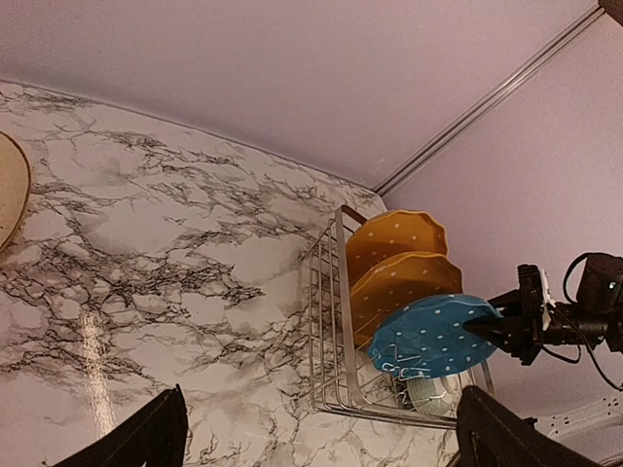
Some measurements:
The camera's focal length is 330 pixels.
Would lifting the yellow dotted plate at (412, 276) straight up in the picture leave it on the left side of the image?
No

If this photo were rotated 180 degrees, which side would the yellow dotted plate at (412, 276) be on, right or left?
Left

